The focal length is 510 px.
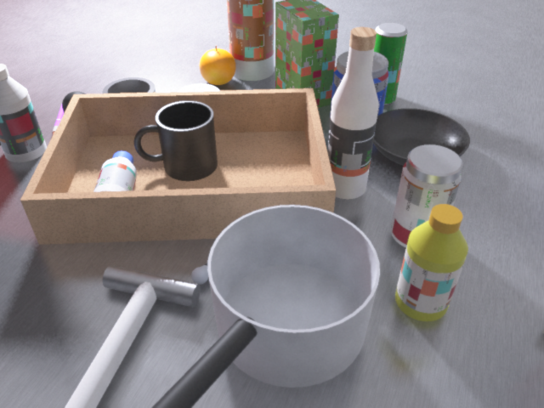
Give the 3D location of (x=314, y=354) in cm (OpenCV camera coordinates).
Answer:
(3.9, 13.8, 47.0)

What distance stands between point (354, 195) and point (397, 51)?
293 millimetres

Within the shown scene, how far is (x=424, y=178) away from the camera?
577mm

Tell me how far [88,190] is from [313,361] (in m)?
0.433

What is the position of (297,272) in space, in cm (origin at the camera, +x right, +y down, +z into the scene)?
(3.0, 8.3, 61.7)

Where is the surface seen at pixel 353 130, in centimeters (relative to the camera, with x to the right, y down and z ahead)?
(10.4, -9.4, 65.4)

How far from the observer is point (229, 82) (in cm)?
99.6

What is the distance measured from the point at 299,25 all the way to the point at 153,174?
1.086 feet

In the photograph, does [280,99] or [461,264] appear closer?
[461,264]

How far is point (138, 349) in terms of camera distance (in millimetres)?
540

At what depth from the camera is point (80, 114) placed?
2.629 feet

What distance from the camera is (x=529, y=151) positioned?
81.6 cm

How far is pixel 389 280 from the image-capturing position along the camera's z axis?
612 mm

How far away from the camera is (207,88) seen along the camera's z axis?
90.5 centimetres

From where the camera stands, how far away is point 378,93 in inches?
31.82

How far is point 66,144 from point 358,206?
1.404ft

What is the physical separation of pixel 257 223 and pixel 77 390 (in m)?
0.245

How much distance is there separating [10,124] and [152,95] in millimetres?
211

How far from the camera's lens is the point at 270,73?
1014 mm
